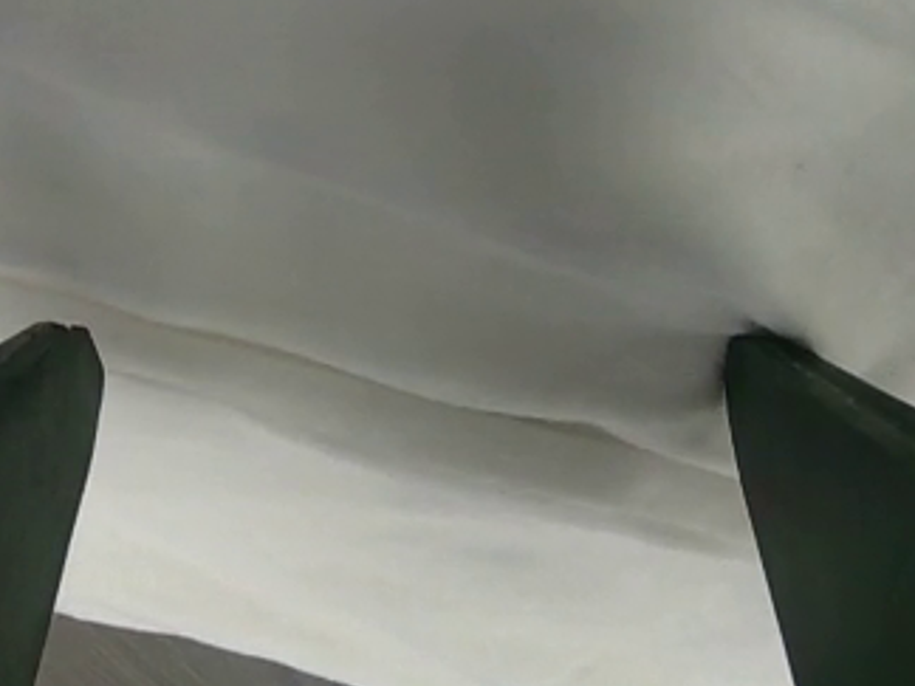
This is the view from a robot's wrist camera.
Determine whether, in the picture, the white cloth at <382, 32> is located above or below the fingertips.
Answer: In the picture, the white cloth at <382, 32> is above the fingertips.
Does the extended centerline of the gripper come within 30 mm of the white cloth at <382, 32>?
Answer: no
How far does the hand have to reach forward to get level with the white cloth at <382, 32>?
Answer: 0.009 m along the approach axis.
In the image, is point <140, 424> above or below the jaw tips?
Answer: In the image, point <140, 424> is below the jaw tips.
